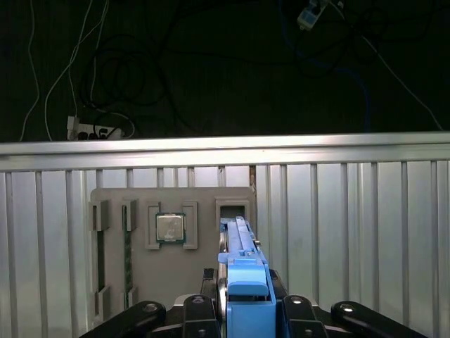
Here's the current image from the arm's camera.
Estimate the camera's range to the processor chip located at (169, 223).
It's roughly 34.1 cm from the lens.
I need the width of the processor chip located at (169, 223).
That'd be about 3.5 cm.
